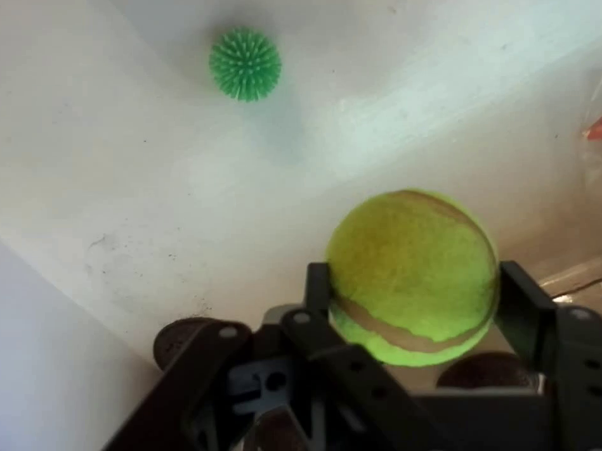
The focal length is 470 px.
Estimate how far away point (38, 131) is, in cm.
29.1
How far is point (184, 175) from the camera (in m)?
0.31
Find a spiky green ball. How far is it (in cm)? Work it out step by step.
Pixel: (245, 63)
Edges: (213, 77), (277, 51)
Size in pixels = √((277 − 213)² + (77 − 51)²) = 69 px
Real size ≈ 3.6 cm
Distance from the camera = focal length × real size / size in pixels = 470 × 3.6 / 69 = 24.5 cm
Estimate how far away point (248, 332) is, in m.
0.12
